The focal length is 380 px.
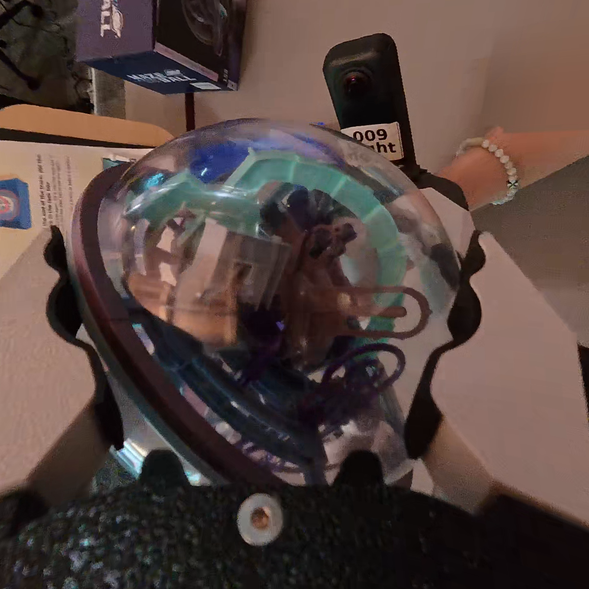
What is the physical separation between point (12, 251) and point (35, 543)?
495 mm

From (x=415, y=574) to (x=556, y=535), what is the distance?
0.023 m

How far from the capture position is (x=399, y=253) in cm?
12.8

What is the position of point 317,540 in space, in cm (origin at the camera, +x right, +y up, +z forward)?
(0.3, -3.0, 5.2)

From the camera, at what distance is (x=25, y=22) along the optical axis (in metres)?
1.943

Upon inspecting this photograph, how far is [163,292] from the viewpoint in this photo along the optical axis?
0.345 feet

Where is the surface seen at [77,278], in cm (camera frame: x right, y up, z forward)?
(-6.0, 0.5, 10.1)

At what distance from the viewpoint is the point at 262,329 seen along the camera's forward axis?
11.1 centimetres

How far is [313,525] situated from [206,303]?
0.066 meters

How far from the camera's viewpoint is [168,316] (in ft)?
0.339

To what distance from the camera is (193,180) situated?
4.75 inches

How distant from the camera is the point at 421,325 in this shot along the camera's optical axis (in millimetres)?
126

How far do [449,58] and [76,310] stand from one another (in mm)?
486

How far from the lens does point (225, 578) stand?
4.8 centimetres

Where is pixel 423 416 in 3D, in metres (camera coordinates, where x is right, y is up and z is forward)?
(0.024, -0.022, 0.077)

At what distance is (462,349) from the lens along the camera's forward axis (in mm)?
84
